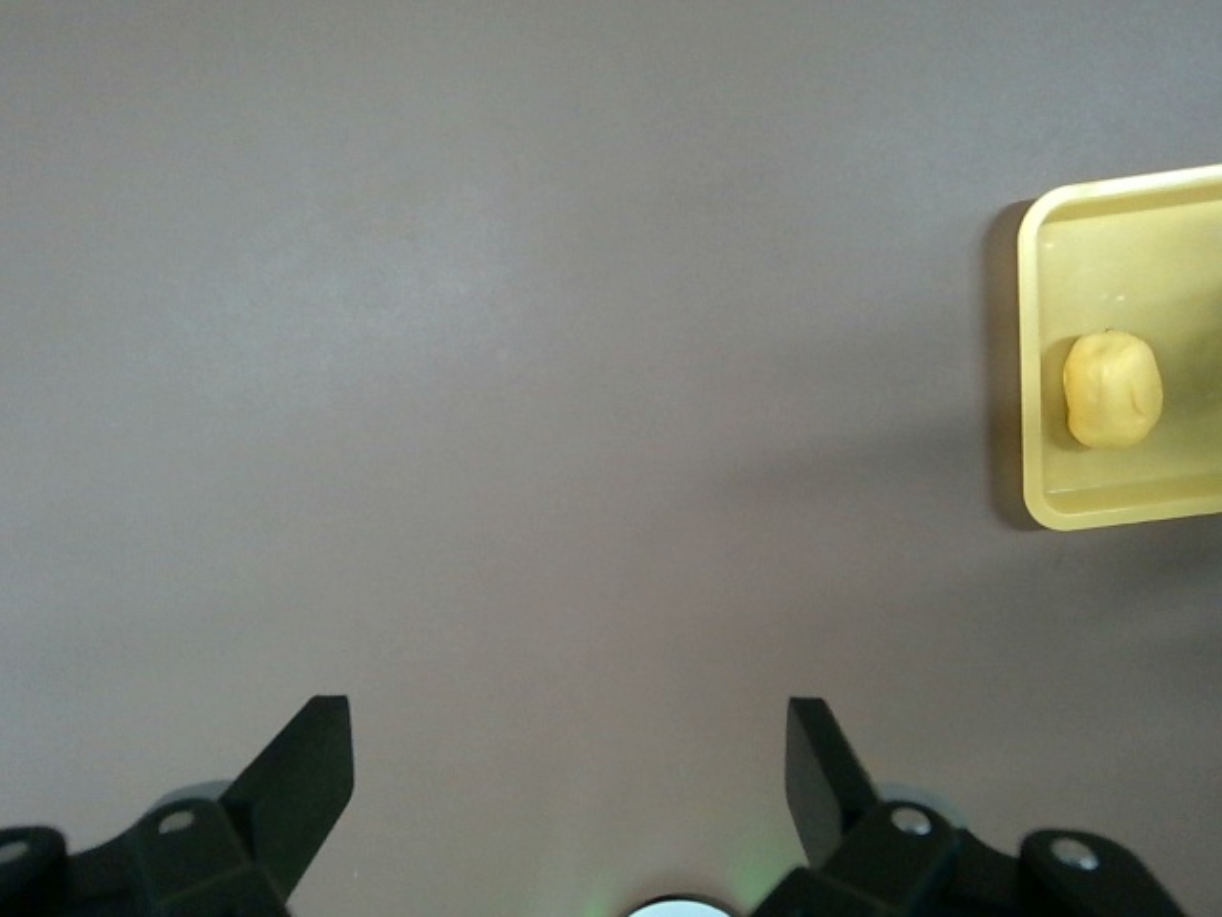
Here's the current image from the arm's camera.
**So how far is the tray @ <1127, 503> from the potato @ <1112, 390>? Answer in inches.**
4.3 inches

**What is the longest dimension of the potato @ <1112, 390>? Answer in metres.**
0.090 metres

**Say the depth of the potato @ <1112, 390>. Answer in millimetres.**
544 millimetres

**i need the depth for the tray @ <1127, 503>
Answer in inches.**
23.3 inches

